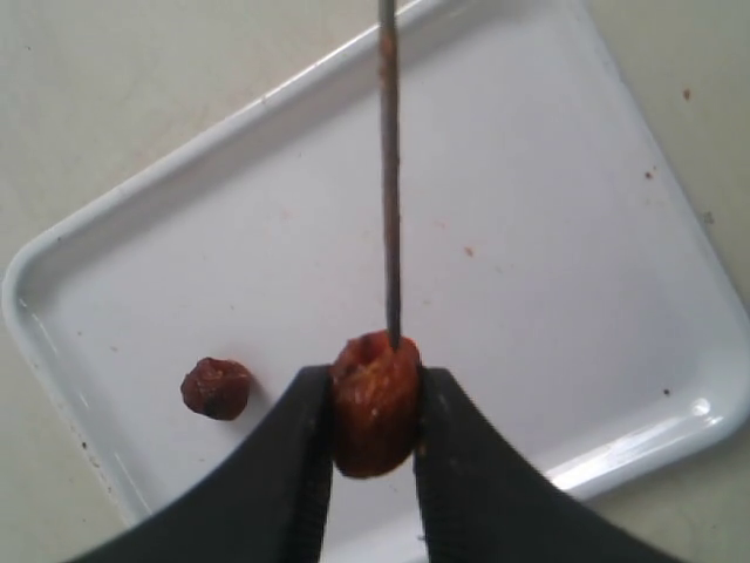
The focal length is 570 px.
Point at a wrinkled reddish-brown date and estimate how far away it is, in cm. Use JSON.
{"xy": [376, 378], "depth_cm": 10.8}
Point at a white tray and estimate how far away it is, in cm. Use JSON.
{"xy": [566, 284], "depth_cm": 21.9}
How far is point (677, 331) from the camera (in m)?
0.22
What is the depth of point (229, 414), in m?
0.23
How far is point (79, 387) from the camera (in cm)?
25.1
